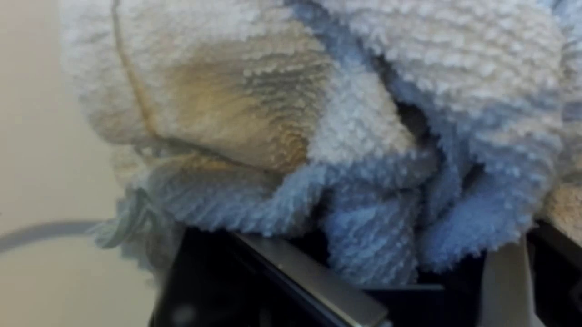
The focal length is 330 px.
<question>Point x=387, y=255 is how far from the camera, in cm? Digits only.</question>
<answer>8.4</answer>
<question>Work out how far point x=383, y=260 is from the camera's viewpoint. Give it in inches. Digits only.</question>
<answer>3.3</answer>
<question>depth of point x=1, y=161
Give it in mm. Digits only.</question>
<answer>118</answer>
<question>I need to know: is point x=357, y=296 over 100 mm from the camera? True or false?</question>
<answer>false</answer>
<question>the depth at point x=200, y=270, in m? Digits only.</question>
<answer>0.086</answer>
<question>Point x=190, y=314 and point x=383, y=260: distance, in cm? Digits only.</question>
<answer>4.8</answer>
